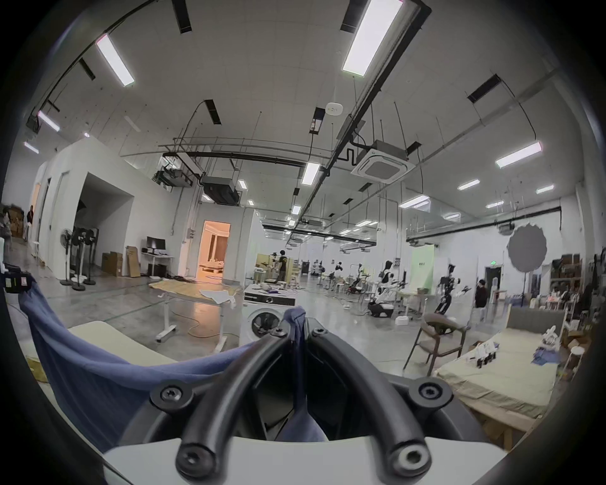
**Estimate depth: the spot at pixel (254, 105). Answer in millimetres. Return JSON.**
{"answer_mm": 4082}

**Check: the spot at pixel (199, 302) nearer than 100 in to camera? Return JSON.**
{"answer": true}

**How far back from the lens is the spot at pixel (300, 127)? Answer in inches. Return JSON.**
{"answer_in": 195.0}

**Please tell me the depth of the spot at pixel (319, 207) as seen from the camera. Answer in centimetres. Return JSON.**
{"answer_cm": 935.7}

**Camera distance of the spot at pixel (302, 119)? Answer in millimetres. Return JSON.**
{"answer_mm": 4579}

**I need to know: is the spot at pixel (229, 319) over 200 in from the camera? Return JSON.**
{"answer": false}

